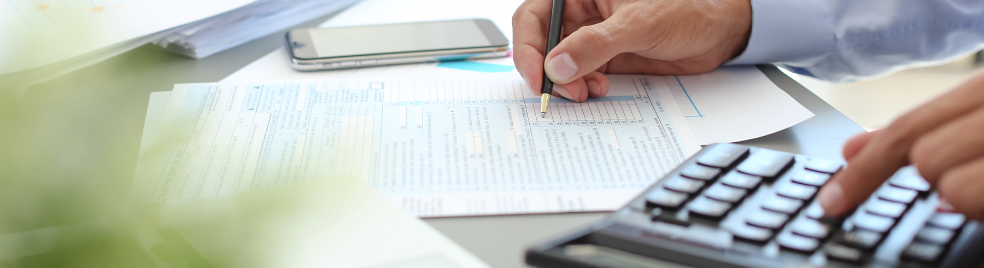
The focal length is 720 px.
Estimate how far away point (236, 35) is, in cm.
49.1
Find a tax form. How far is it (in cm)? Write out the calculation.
Pixel: (421, 143)
Edge pixels: (142, 155), (697, 147)
Size in the image = sqrt((697 - 142)^2 + (155 - 147)^2) = 555 px
Real size: about 25.6 cm
Depth = focal length * real size / size in the image = 720 * 25.6 / 555 = 33.2 cm
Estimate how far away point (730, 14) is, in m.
0.43
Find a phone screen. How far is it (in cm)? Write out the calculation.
Pixel: (396, 38)
Edge pixels: (311, 41), (484, 35)
Size in the image = sqrt((484 - 311)^2 + (41 - 35)^2) = 173 px
Real size: about 11.5 cm
Depth = focal length * real size / size in the image = 720 * 11.5 / 173 = 47.9 cm
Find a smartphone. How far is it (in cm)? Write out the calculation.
Pixel: (394, 44)
Edge pixels: (288, 50), (505, 39)
Size in the image = sqrt((505 - 288)^2 + (50 - 39)^2) = 217 px
Real size: about 14.1 cm
Depth = focal length * real size / size in the image = 720 * 14.1 / 217 = 46.8 cm
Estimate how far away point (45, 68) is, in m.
0.14
